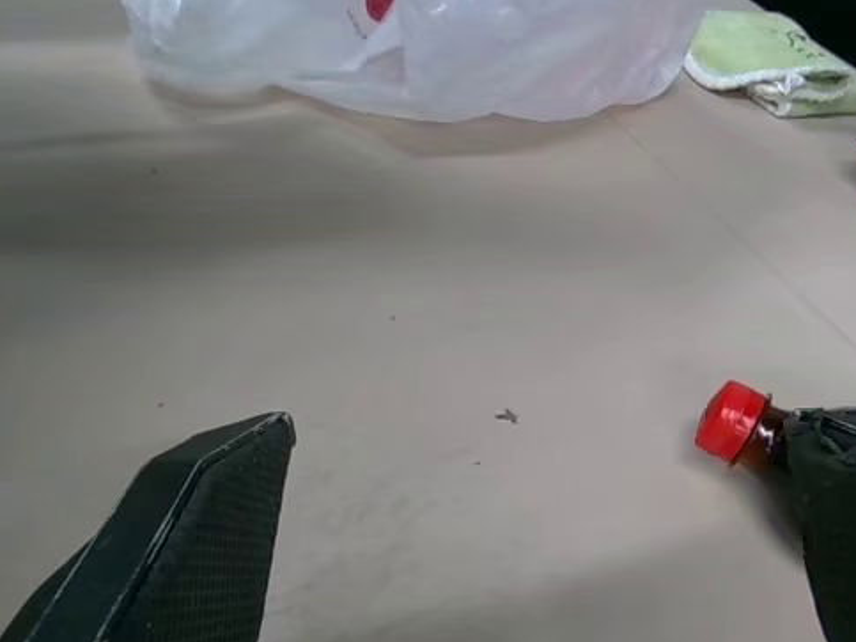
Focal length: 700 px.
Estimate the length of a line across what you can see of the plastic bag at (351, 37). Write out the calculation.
Physical size ≈ 35.4 cm
Opposite edges: (133, 37), (692, 37)
Size in the image = 692 - 133 = 559 px
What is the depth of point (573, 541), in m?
0.23
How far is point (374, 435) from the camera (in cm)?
24.5
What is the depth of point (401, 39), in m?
0.36
